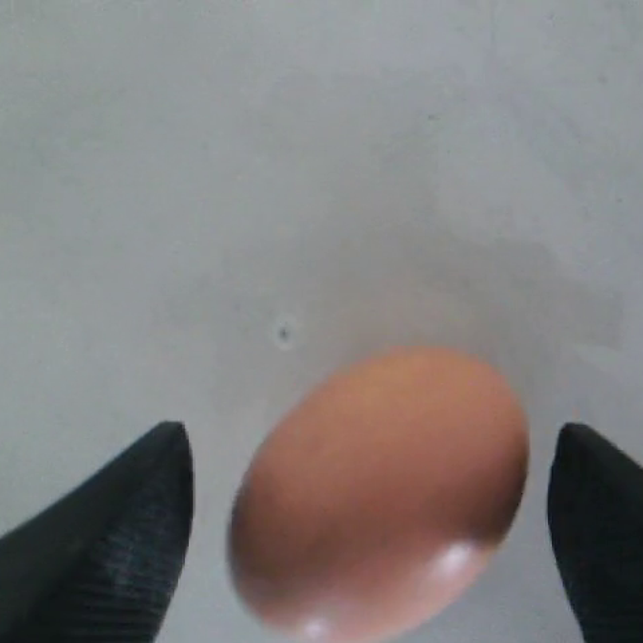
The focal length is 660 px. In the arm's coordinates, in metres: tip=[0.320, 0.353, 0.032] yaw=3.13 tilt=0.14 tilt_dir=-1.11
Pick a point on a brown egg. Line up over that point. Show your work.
Brown egg: at (379, 496)
Spot straight below the gripper: (376, 469)
Offset right in the picture ≈ 0.001 m
Offset up in the picture ≈ 0.004 m
Picture right, in the arm's axes = (cos(yaw), sin(yaw)) = (cos(3.13), sin(3.13)) = (-1.000, 0.012)
Picture up, in the arm's axes = (-sin(yaw), cos(yaw)) = (-0.012, -1.000)
Move = offset right × picture right + offset up × picture up = 0.001 × (-1.000, 0.012) + 0.004 × (-0.012, -1.000) = (-0.001, -0.004) m
Goal = tip + move = (0.320, 0.353) + (-0.001, -0.004) = (0.319, 0.349) m
Distance to move = √((-0.001)² + (-0.004)²) = 0.004 m
Lined up already (within 0.02 m)? 0.004 < 0.02, so yes
